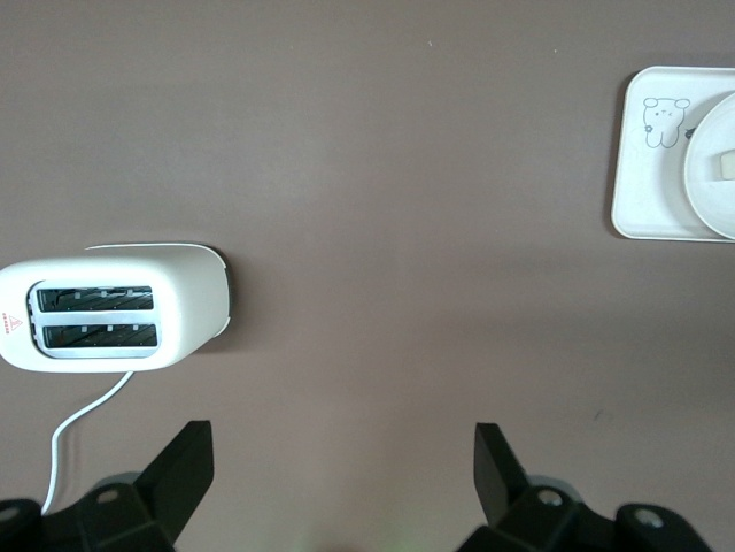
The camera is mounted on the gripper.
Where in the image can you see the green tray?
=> No green tray in view, so I can't say.
Give the pixel coordinates of the tray.
=> column 643, row 171
Where in the image can you see a toaster?
=> column 109, row 313
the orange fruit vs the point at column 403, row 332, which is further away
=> I don't see any orange fruit in this image.
